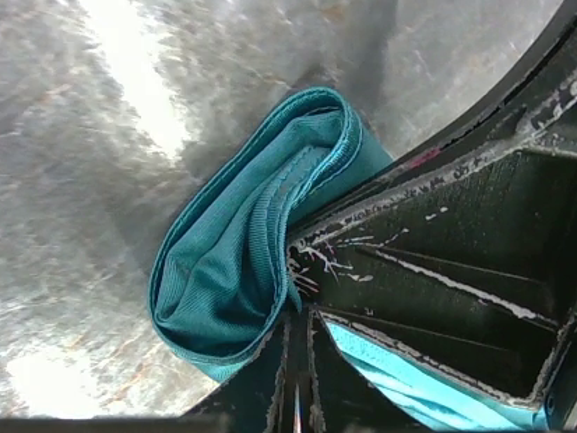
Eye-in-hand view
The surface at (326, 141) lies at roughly 14.3 cm from the camera.
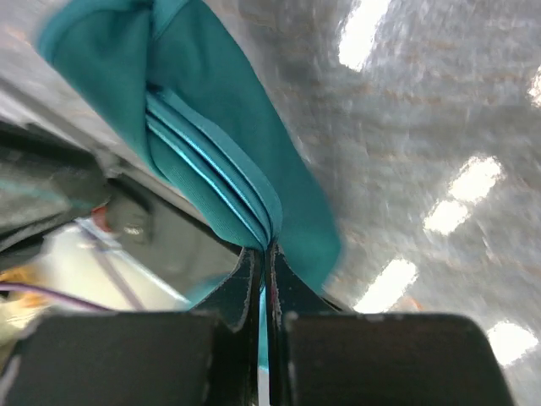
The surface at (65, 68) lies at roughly 12.9 cm from the camera.
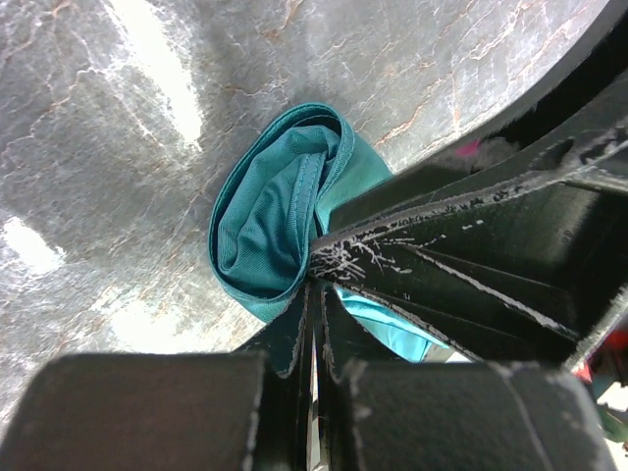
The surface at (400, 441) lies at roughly 2.9 cm from the camera.
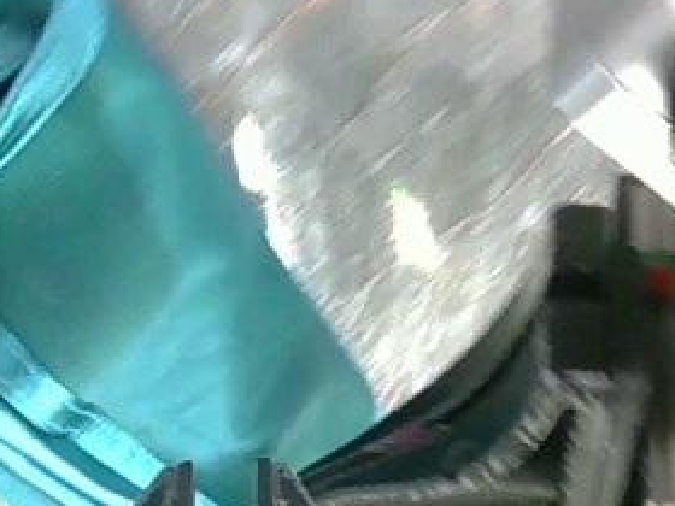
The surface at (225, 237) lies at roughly 21.6 cm from the camera.
